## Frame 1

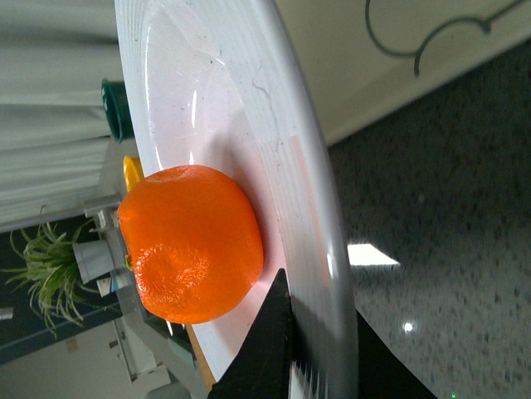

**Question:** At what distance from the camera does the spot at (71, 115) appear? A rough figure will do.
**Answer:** Measured from the camera, the spot at (71, 115) is 65 cm away.

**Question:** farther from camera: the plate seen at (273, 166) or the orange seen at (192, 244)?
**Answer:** Given the plate seen at (273, 166) and the orange seen at (192, 244), the farther one from the lens is the orange.

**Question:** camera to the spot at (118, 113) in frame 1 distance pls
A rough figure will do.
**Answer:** The camera sees the spot at (118, 113) in frame 1 at a depth of 38 cm.

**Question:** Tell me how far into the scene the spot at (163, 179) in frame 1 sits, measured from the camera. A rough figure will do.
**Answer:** The z-distance from the camera to the spot at (163, 179) in frame 1 is 15 cm.

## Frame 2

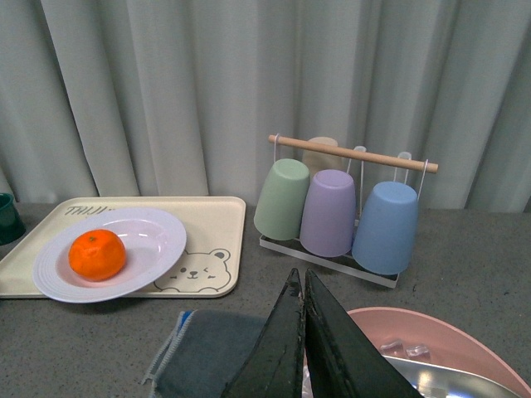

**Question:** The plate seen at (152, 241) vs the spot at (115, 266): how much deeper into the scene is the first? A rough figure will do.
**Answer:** In this image, the plate seen at (152, 241) is behind the spot at (115, 266) by roughly 9 cm.

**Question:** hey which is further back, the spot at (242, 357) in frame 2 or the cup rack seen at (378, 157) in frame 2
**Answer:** Depth comparison of the spot at (242, 357) in frame 2 and the cup rack seen at (378, 157) in frame 2: the farther is the cup rack seen at (378, 157) in frame 2.

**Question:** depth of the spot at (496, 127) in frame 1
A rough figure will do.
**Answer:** The picture puts the spot at (496, 127) in frame 1 at a depth of 13 cm.

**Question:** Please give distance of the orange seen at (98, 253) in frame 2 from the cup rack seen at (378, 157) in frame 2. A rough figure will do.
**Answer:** From the orange seen at (98, 253) in frame 2 to the cup rack seen at (378, 157) in frame 2 it is 42 cm.

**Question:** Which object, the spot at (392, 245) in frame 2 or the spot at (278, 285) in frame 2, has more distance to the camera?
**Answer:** Measured from the camera, the farther of the spot at (392, 245) in frame 2 and the spot at (278, 285) in frame 2 is the spot at (278, 285) in frame 2.

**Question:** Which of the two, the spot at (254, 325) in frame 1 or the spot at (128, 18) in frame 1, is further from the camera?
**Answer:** From the camera's viewpoint, the farther of the spot at (254, 325) in frame 1 and the spot at (128, 18) in frame 1 is the spot at (128, 18) in frame 1.

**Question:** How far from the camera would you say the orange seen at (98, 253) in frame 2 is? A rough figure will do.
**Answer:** The distance between the lens and the orange seen at (98, 253) in frame 2 is 47 cm.

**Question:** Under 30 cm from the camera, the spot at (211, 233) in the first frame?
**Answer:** yep

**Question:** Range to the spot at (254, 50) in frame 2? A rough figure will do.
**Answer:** The depth of the spot at (254, 50) in frame 2 is 52 cm.

